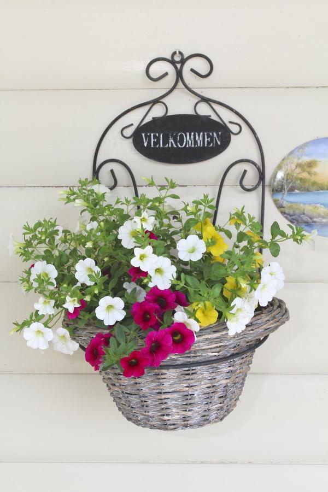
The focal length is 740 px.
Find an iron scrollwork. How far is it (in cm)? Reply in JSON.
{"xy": [210, 104], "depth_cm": 101.1}
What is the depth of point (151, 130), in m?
1.011
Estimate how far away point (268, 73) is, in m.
1.012
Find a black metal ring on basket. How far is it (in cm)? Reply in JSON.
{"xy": [214, 360], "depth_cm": 84.9}
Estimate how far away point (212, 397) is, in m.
0.878
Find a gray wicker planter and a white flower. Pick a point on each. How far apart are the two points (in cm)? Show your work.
Gray wicker planter: pixel (191, 375), depth ≈ 85.3 cm
White flower: pixel (239, 315), depth ≈ 83.0 cm
Gap in the image plane ≈ 8.9 cm
Depth gap = 85.3 - 83.0 = 2.3 cm
Distance = √(gap in the image plane² + depth gap²) = √(8.9² + 2.3²) = 9.2 cm
